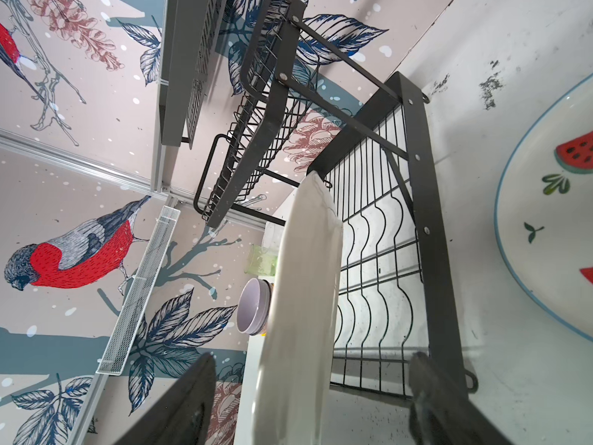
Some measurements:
Prompt: The spot at (469, 301) closer than the spot at (459, 81)? (yes/no)
Response: Yes.

Prompt: How far into the scene is the spot at (155, 308), counting from the camera?
Response: About 823 mm.

Prompt: Let me know the depth of the spot at (172, 325).
Response: About 826 mm.

Prompt: How far from the camera would you say the spot at (34, 66) is?
Response: About 638 mm.

Prompt: What's the 3D distance the spot at (469, 301) to the spot at (243, 408)?
Response: About 708 mm.

Prompt: Could you estimate how far the spot at (243, 408) is from the camera?
Response: About 733 mm.

Prompt: I want to know how far the spot at (243, 227) is from the camera.
Response: About 1075 mm.

